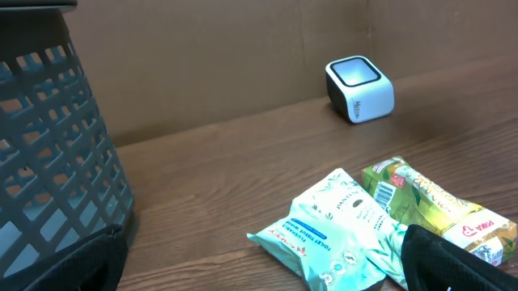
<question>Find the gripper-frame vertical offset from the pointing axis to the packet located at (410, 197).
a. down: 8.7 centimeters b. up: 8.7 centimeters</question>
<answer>a</answer>
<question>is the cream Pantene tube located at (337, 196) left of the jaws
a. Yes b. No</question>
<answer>b</answer>
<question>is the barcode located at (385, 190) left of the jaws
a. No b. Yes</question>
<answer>a</answer>
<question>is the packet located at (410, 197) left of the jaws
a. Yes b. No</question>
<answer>b</answer>
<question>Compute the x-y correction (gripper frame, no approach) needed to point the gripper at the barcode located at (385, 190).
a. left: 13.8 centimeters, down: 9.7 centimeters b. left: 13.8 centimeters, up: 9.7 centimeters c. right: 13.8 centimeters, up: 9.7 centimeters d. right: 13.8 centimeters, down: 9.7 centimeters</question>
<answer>d</answer>
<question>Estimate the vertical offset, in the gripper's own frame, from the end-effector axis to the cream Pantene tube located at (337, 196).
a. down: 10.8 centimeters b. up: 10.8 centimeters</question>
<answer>a</answer>
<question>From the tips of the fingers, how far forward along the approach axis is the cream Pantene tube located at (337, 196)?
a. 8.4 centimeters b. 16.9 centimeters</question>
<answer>b</answer>
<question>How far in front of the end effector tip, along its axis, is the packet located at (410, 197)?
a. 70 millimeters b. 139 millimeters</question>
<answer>b</answer>
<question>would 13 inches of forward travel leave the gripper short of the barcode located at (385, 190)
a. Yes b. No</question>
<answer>b</answer>
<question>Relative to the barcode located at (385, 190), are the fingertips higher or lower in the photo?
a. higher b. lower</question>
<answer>b</answer>
